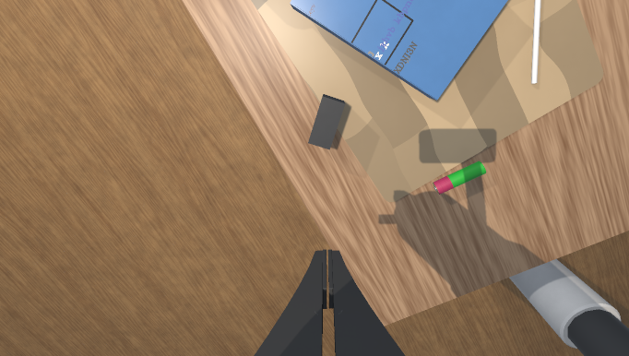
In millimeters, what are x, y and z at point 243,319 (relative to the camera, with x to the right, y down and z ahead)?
(-309, 633, 1377)

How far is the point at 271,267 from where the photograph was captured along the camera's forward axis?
4.168ft

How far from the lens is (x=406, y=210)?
413 mm

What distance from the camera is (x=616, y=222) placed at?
400 mm

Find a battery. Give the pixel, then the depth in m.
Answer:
[459,177], 0.373 m

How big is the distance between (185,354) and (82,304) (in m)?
0.509

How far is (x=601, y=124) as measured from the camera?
1.163ft

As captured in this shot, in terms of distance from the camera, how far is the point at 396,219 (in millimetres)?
419

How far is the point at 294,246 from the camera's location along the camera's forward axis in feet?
4.027

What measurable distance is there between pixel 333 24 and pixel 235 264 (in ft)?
3.781

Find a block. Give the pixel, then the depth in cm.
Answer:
[326,122], 34.1 cm

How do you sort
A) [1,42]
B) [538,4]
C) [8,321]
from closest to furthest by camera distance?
1. [538,4]
2. [1,42]
3. [8,321]

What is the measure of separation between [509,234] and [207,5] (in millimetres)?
500

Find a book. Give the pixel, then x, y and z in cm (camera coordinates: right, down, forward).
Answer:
(404,5), at (9.6, -18.2, 29.6)

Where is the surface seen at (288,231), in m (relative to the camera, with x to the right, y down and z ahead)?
(-0.099, 0.211, 1.203)

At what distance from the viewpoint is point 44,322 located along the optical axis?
1.444 meters

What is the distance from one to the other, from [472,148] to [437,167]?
5.0 cm

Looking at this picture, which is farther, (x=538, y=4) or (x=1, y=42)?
(x=1, y=42)

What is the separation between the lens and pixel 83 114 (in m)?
1.085
